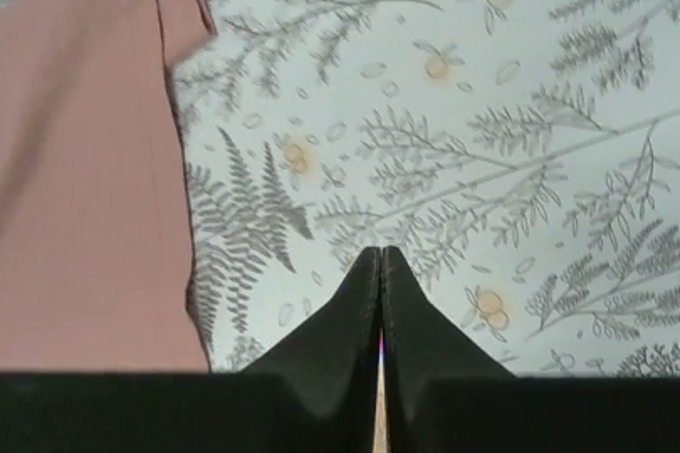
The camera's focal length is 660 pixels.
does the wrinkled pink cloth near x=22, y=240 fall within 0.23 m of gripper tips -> no
